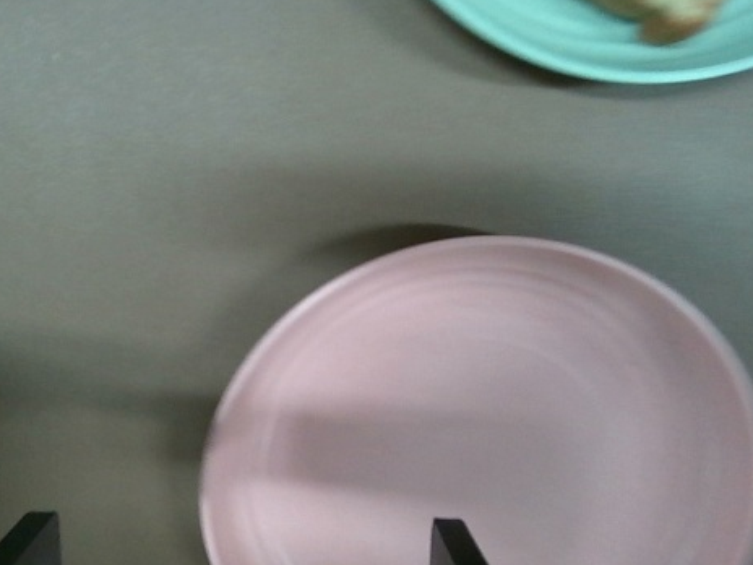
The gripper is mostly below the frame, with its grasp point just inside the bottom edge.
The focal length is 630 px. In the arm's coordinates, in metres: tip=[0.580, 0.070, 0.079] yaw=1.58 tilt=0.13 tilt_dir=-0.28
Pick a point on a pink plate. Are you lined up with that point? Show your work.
Pink plate: pixel (482, 455)
Where the gripper would land: (266, 434)
Error right in the image ≈ 0.084 m
Error up in the image ≈ -0.011 m
Image right, in the arm's axes = (cos(yaw), sin(yaw)) = (cos(1.58), sin(1.58)) = (-0.009, 1.000)
Image up, in the arm's axes = (-sin(yaw), cos(yaw)) = (-1.000, -0.009)
Move = error right · image right + error up · image up = 0.084 · (-0.009, 1.000) + (-0.011) · (-1.000, -0.009) = (0.010, 0.084) m
Goal = tip + move = (0.580, 0.070) + (0.010, 0.084) = (0.590, 0.154) m
Distance to move = √(0.010² + 0.084²) = 0.085 m
Lined up (within 0.02 m)? 0.085 ≥ 0.02, so no
